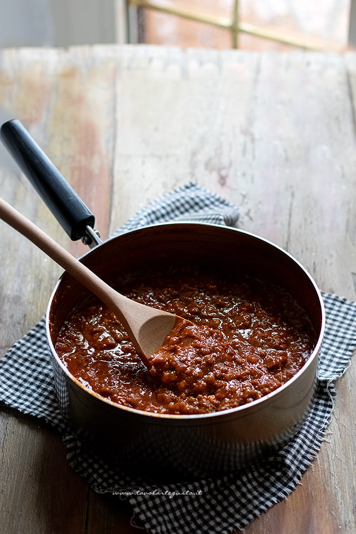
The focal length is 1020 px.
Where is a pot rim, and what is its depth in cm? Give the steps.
Location: (192, 415)
Opposite edges: (50, 345), (324, 325)
Apparent size = sqrt((324 - 50)^2 + (345 - 325)^2) = 275 px
Real size: about 20.0 cm
Distance from the camera = focal length * real size / apparent size = 1020 * 20.0 / 275 = 74.2 cm
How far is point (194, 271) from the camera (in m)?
0.95
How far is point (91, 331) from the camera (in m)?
0.89
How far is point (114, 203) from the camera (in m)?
1.09
